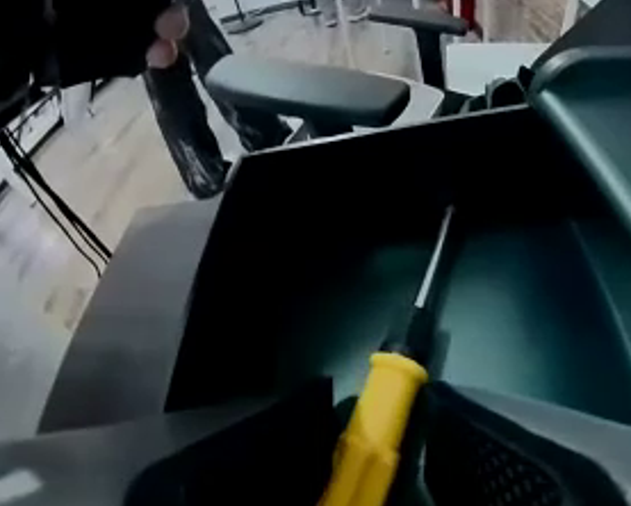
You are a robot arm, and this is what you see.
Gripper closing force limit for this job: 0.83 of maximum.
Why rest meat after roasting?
Resting lets the juices settle so the meat stays moist when cut.

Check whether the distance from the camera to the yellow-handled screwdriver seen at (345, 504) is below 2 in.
No

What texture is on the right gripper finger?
It has a grid of small raised dots or bumps.

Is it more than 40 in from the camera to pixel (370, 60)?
Yes

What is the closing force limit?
0.83 of maximum

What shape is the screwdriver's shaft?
Long, thin and straight

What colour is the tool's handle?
Yellow

